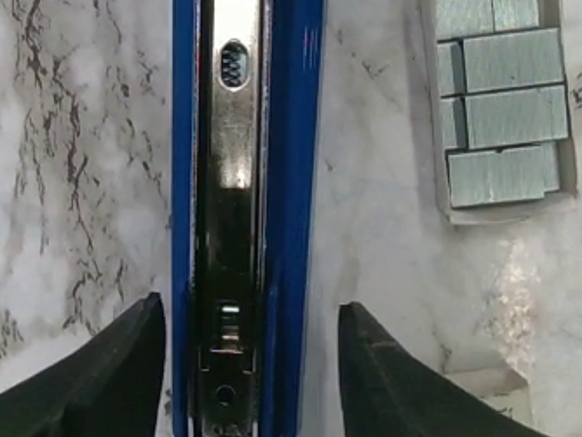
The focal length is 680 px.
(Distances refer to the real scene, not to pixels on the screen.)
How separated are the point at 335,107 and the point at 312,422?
81mm

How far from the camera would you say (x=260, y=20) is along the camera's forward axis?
14.0cm

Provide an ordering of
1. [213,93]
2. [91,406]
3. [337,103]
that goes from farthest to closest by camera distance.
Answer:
[337,103]
[213,93]
[91,406]

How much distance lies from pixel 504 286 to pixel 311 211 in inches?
2.05

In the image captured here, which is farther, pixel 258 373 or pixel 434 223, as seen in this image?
pixel 434 223

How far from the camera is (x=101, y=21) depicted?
168 mm

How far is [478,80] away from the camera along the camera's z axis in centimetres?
15.6

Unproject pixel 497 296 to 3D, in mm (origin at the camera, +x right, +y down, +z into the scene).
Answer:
(52, 20, 172)

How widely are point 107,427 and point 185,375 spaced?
55 millimetres

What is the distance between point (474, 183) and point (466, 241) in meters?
0.02

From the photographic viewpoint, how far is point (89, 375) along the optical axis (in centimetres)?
9.9

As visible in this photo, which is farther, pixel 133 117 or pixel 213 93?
pixel 133 117

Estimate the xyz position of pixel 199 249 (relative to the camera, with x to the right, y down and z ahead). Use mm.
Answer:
(-19, 7, 144)

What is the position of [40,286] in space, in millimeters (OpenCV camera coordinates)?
(-65, 18, 174)

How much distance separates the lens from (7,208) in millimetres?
173

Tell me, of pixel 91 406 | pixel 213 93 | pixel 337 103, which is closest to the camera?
pixel 91 406

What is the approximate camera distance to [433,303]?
0.17 meters

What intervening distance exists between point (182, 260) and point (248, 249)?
0.100 feet

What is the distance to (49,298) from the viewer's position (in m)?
0.17

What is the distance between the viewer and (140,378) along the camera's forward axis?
123 millimetres

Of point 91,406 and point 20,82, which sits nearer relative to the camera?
point 91,406

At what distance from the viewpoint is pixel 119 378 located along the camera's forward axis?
0.348ft
